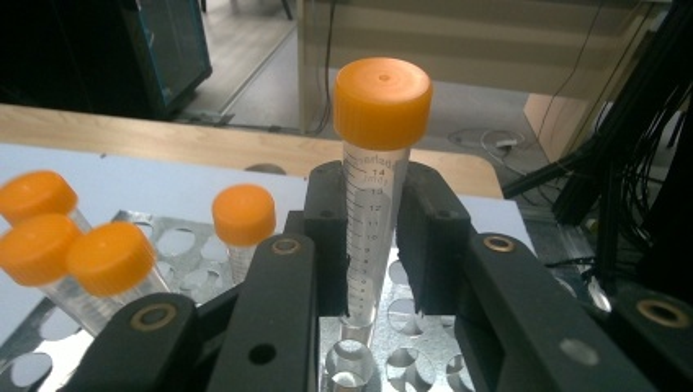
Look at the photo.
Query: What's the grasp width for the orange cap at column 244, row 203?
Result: 2.0 cm.
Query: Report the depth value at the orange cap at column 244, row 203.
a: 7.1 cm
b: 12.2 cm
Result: b
